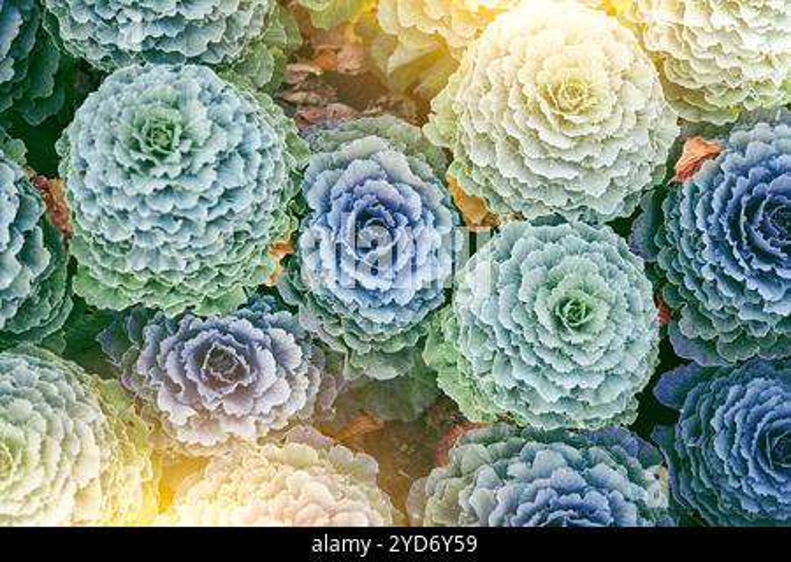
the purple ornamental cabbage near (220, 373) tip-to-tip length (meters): 0.3
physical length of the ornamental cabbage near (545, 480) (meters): 0.3
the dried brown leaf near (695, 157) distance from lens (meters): 1.9
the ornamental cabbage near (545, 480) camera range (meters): 1.7
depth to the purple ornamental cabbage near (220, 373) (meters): 1.8
